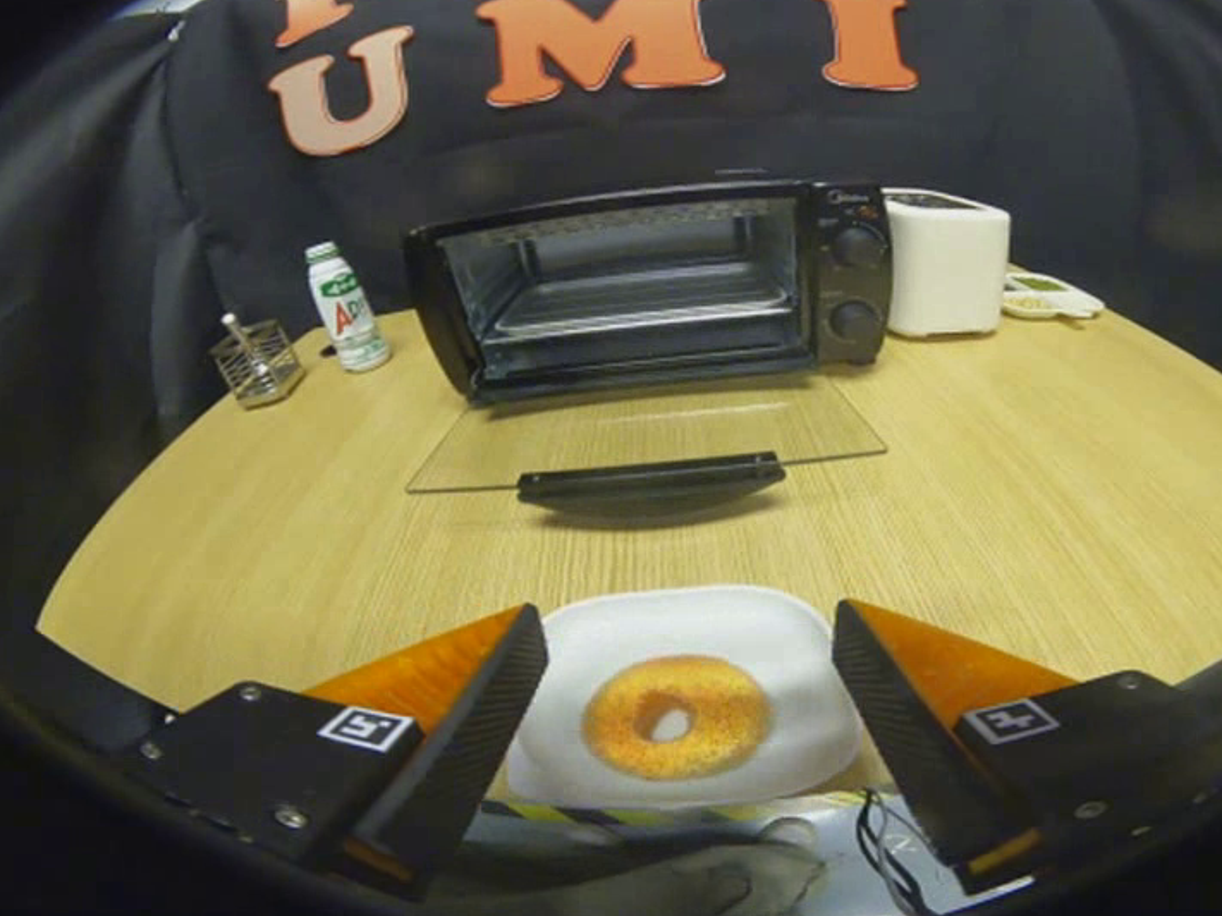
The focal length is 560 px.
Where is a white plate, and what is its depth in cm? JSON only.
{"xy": [760, 643], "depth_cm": 24.4}
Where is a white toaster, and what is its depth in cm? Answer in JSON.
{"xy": [946, 262], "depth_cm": 44.3}
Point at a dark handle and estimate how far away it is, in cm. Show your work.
Pixel: (650, 480)
Opposite edges: (520, 501), (784, 477)
Span in pixels = sqrt((784 - 520)^2 + (501 - 477)^2) = 265 px
True span: about 14.6 cm
Depth = focal length * true span / span in pixels = 560 * 14.6 / 265 = 30.9 cm
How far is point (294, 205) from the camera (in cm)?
79.3
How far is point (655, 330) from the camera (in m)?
0.428
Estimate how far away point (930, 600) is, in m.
0.254
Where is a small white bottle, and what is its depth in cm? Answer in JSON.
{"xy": [346, 306], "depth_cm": 53.8}
